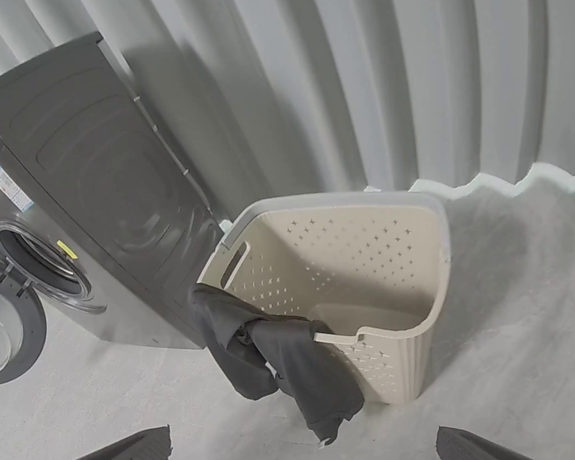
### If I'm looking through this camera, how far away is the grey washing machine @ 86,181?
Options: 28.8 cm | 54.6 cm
54.6 cm

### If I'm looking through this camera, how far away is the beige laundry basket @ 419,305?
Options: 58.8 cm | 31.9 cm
58.8 cm

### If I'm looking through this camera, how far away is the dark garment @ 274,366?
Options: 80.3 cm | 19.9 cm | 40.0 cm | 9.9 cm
40.0 cm

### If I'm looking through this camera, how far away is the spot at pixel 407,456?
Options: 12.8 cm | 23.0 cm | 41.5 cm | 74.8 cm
41.5 cm

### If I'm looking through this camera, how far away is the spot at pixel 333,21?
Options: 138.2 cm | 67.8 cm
67.8 cm

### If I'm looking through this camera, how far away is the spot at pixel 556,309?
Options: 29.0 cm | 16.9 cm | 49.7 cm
49.7 cm

